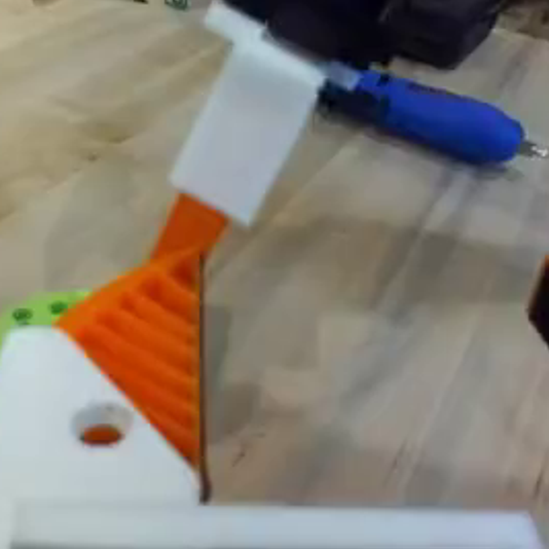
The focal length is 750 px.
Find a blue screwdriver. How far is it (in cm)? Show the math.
Location: (457, 124)
Edge pixels: (428, 144), (445, 94)
Size in pixels = sqrt((445 - 428)^2 + (144 - 94)^2) = 53 px
True size: about 4.2 cm
Depth = focal length * true size / size in pixels = 750 * 4.2 / 53 = 59.4 cm
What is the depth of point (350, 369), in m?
0.41
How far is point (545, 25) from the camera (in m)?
1.48
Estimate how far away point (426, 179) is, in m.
0.58
